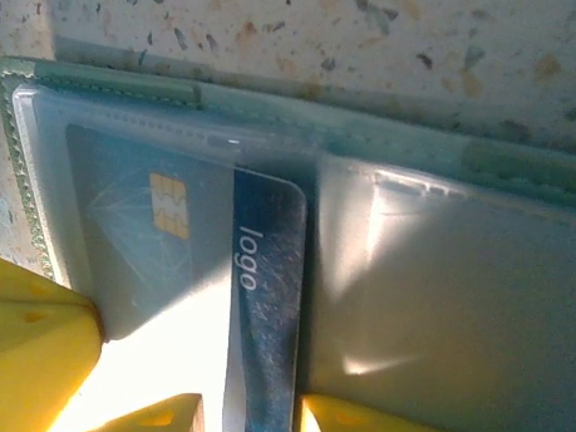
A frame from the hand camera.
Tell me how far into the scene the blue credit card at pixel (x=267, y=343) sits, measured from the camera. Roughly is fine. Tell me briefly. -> Somewhere near 3 inches.
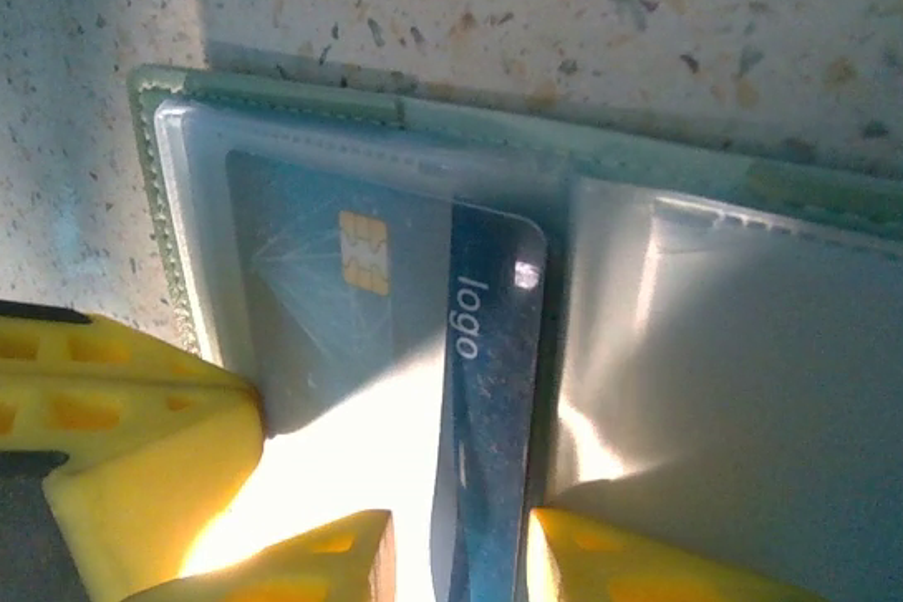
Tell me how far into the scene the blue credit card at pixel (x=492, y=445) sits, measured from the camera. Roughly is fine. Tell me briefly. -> Somewhere near 4 inches.
